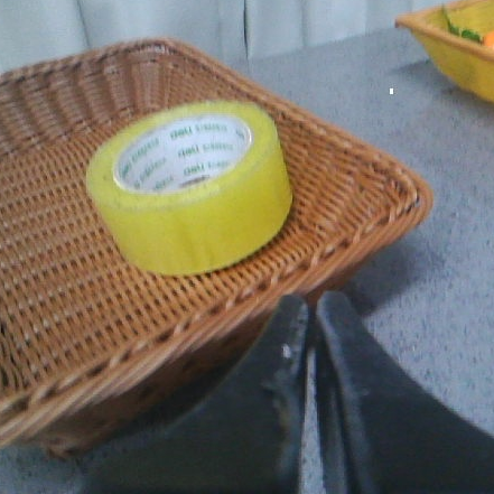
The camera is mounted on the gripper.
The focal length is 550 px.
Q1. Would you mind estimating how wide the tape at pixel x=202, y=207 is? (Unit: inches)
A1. Probably around 4.1 inches.

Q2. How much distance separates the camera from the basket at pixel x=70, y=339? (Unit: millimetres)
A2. Roughly 276 millimetres.

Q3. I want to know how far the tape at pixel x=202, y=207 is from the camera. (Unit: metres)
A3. I'd say 0.281 metres.

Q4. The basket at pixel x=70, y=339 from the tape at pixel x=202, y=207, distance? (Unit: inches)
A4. Estimated: 3.6 inches.

